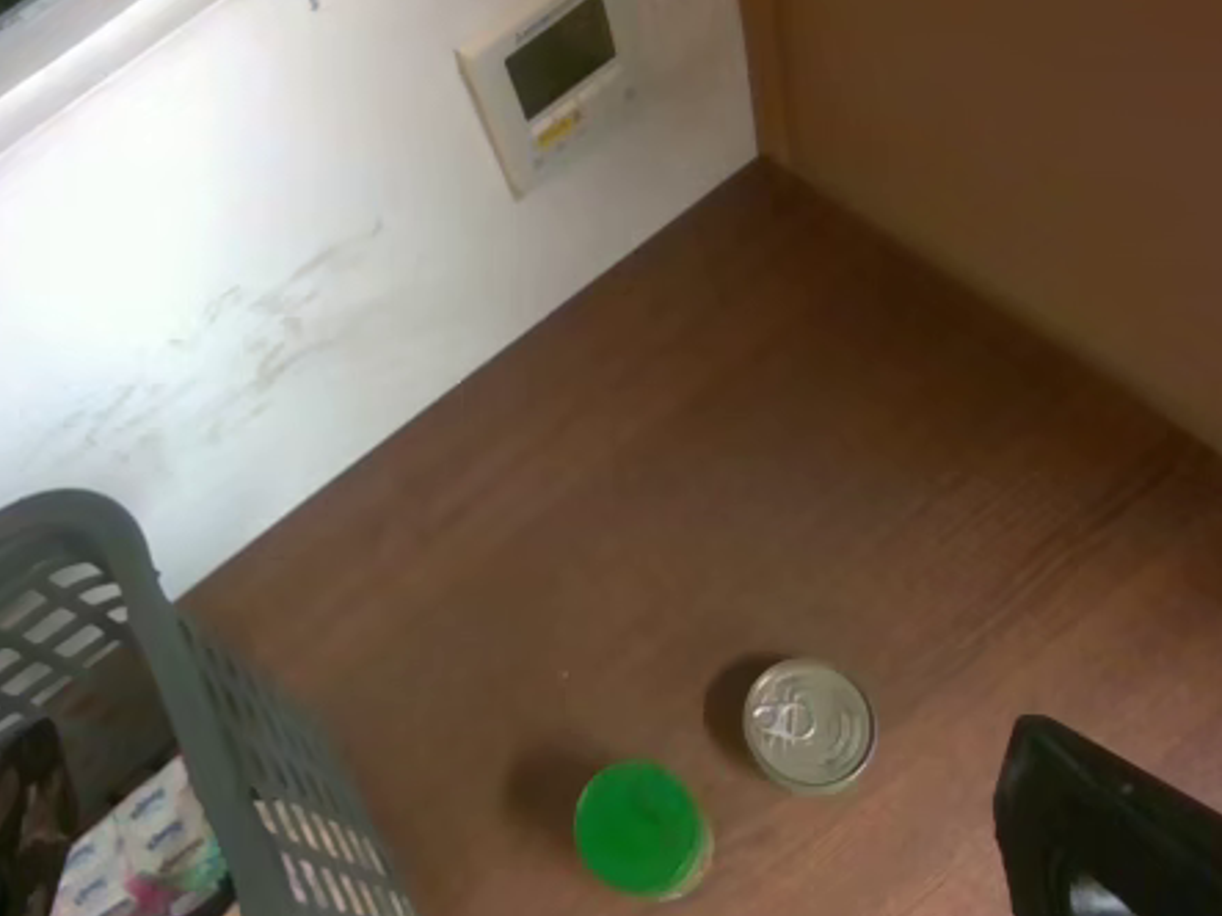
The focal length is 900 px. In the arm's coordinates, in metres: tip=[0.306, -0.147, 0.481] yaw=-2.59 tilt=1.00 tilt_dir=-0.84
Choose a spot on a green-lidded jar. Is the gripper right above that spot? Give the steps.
Green-lidded jar: pixel (644, 837)
Where the gripper would land: below the image
Gap right in the image ~ -0.058 m
Gap up in the image ~ 0.045 m
Image right, in the arm's axes = (cos(yaw), sin(yaw)) = (cos(-2.59), sin(-2.59)) = (-0.852, -0.524)
Image up, in the arm's axes = (-sin(yaw), cos(yaw)) = (0.524, -0.852)
Move = gap right * image right + gap up * image up = -0.058 * (-0.852, -0.524) + 0.045 * (0.524, -0.852) = (0.073, -0.008) m
New position = tip + move = (0.306, -0.147) + (0.073, -0.008) = (0.379, -0.155) m
Distance to move = sqrt(0.073**2 + (-0.008)**2) = 0.073 m
Lined up (within 0.02 m)? 0.073 >= 0.02, so no
